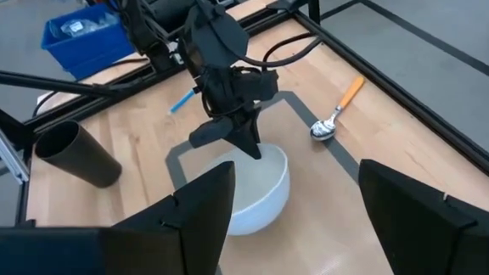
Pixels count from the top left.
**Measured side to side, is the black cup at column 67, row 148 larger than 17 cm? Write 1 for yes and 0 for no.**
0

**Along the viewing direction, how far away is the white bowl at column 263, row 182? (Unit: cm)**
42.4 cm

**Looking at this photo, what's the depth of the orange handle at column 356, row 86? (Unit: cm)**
55.9 cm

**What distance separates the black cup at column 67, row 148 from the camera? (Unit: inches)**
16.8 in

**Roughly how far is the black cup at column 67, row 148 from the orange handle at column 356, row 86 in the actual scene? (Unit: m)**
0.521 m

